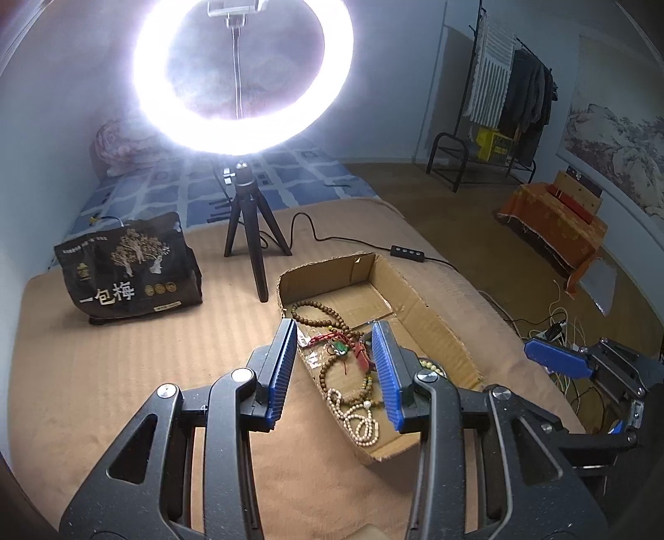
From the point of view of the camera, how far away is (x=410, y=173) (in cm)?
183.1

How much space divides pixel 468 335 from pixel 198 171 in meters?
0.910

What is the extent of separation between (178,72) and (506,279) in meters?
1.311

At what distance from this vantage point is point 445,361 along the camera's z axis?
0.982 feet

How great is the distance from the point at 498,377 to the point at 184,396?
40.8 centimetres

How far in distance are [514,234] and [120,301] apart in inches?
73.04

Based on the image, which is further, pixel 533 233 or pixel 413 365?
pixel 533 233

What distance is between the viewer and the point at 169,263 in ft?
1.000

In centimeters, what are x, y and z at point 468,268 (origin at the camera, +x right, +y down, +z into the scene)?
(60.6, 2.7, 103.1)

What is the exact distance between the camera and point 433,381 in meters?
0.074

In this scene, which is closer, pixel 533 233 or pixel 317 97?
pixel 317 97

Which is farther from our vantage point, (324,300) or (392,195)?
(392,195)

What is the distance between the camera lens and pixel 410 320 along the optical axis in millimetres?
353

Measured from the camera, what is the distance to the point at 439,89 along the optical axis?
1622 mm

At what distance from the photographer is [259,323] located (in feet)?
1.152

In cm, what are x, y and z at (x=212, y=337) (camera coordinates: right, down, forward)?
(-16.8, 10.5, 32.0)

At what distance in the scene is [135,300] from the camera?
11.76 inches
